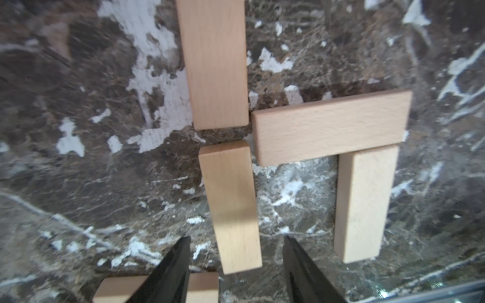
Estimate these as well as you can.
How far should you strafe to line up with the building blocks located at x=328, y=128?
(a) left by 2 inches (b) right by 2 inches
(b)
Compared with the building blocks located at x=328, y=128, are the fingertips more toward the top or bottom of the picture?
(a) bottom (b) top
(a)
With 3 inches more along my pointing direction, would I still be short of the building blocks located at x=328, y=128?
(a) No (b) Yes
(a)
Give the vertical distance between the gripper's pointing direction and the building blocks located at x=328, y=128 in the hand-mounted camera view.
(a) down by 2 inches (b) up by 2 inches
(b)
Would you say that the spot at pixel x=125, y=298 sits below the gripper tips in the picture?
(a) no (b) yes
(b)
